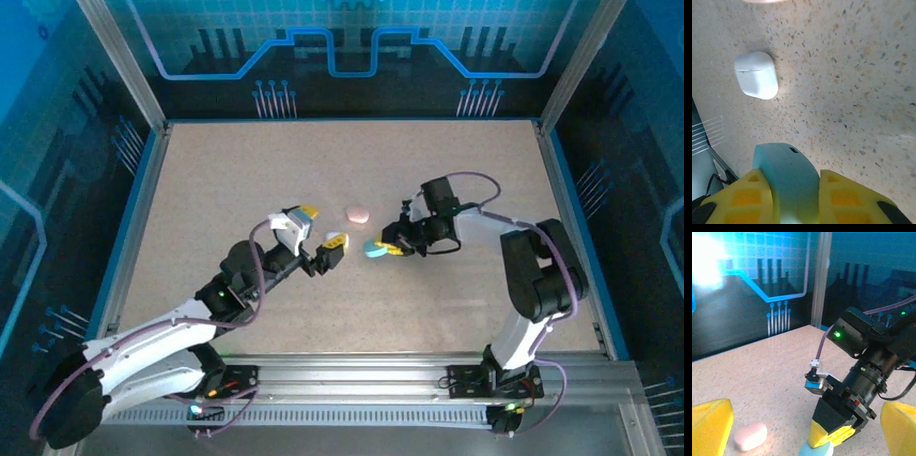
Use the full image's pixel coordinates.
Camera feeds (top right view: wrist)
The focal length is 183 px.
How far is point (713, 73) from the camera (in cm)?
32.7
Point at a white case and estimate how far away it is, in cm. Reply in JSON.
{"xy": [756, 74], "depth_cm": 15.9}
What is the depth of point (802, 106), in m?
0.16
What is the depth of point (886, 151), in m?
0.11
